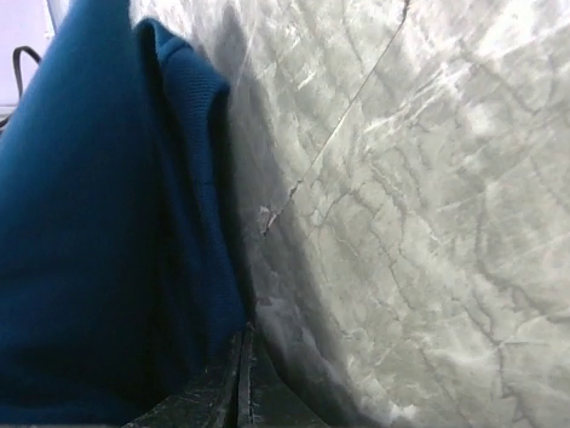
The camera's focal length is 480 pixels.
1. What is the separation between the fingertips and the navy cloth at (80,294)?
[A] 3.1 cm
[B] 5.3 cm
[B]
